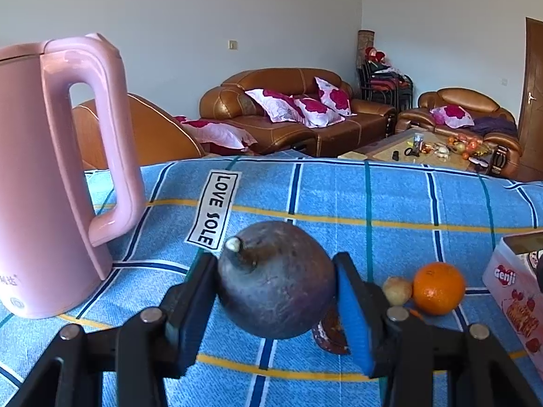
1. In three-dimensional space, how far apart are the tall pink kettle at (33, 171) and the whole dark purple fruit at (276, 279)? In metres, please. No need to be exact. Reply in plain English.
The straight-line distance between the tall pink kettle at (33, 171) and the whole dark purple fruit at (276, 279) is 0.19 metres.
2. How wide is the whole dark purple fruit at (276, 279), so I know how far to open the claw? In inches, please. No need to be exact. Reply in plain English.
Width-wise, the whole dark purple fruit at (276, 279) comes in at 2 inches.
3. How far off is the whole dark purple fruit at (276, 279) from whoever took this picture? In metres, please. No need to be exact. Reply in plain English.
The estimated depth of the whole dark purple fruit at (276, 279) from the camera is 0.09 metres.
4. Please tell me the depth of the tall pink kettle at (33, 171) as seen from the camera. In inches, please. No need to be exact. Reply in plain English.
The tall pink kettle at (33, 171) sits 6 inches from the camera.
